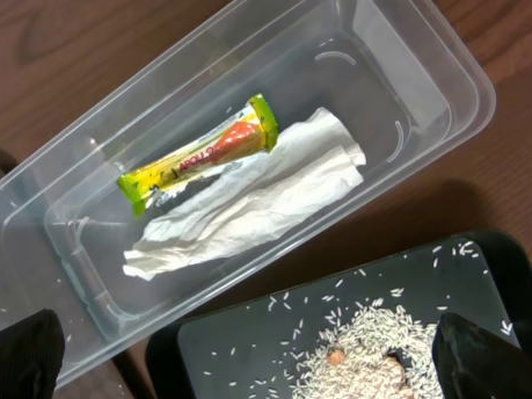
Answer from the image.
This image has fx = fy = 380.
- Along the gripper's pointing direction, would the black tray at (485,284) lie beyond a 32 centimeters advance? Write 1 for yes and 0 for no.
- 0
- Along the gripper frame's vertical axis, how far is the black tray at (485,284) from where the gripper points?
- 9.1 centimeters down.
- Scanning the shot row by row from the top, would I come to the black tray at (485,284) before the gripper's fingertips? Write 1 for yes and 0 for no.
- 1.
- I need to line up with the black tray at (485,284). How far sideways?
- 17.3 centimeters right.
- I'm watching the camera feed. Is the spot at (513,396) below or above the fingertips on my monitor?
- Below.
